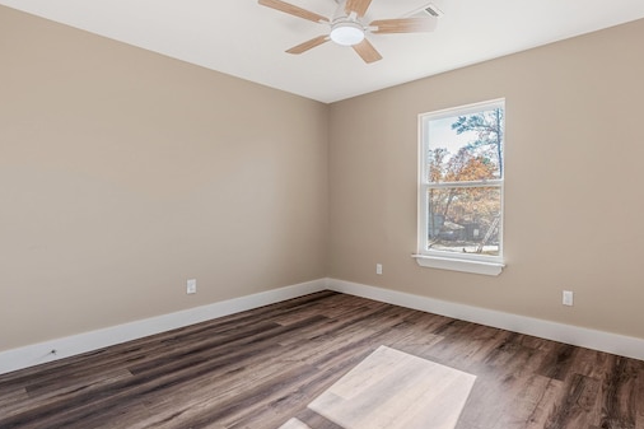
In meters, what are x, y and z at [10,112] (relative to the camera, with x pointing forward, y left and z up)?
(2.65, 2.13, 0.70)

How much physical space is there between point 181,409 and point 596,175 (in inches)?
131

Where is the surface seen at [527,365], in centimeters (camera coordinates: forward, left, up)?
(241, -149, -109)

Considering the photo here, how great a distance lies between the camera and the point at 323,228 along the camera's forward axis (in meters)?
4.79

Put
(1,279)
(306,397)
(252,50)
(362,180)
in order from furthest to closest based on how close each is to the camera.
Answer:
(362,180), (252,50), (1,279), (306,397)

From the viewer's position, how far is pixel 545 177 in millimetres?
2880

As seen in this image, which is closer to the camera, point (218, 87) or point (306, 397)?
point (306, 397)

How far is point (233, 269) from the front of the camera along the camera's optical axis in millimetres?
3858

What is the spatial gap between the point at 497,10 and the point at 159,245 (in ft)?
10.8

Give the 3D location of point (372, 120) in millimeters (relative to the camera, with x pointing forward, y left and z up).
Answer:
(4252, -625, 1135)

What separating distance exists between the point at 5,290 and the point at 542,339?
410 cm

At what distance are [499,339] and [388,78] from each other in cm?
278

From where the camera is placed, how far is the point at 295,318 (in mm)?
3629

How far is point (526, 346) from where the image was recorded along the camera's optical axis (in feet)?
8.93

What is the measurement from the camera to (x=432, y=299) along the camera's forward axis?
3685 millimetres

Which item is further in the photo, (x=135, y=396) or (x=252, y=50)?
(x=252, y=50)

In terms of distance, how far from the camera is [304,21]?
8.56 feet

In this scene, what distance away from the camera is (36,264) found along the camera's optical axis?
2.76m

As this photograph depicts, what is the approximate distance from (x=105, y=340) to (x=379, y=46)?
3.32 metres

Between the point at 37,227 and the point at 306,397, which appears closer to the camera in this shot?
the point at 306,397

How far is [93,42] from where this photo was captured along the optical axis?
9.74ft

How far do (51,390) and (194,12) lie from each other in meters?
2.66

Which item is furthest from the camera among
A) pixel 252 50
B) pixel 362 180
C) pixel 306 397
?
pixel 362 180
